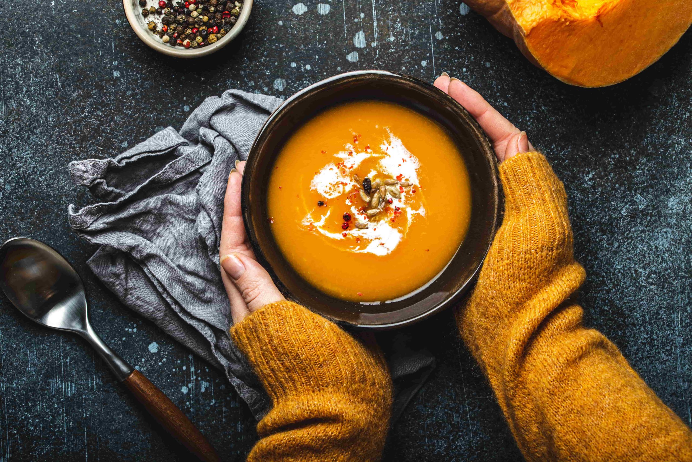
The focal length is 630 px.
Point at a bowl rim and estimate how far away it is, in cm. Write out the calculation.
Pixel: (486, 152)
Edge pixels: (249, 156), (494, 235)
Apparent span = sqrt((494 - 249)**2 + (235 - 156)**2) = 257 px
Physical span ~ 15.9 cm
Depth = focal length * physical span / apparent span = 630 * 15.9 / 257 = 39.0 cm
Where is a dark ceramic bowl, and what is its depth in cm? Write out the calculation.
Pixel: (420, 104)
Edge pixels: (281, 106), (470, 285)
Apparent span = sqrt((470 - 281)**2 + (285 - 106)**2) = 260 px
Physical span ~ 16.3 cm
Depth = focal length * physical span / apparent span = 630 * 16.3 / 260 = 39.5 cm
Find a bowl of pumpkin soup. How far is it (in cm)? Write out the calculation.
Pixel: (372, 199)
Edge pixels: (268, 118), (472, 278)
Apparent span = sqrt((472 - 268)**2 + (278 - 118)**2) = 259 px
Physical span ~ 16.4 cm
Depth = focal length * physical span / apparent span = 630 * 16.4 / 259 = 39.9 cm
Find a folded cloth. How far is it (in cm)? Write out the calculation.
Pixel: (188, 237)
Edge pixels: (121, 154), (395, 417)
Apparent span = sqrt((395 - 121)**2 + (417 - 154)**2) = 380 px
Physical span ~ 27.2 cm
Depth = focal length * physical span / apparent span = 630 * 27.2 / 380 = 45.1 cm
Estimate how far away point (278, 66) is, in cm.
46.9
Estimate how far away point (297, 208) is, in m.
0.398
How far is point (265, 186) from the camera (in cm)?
40.2
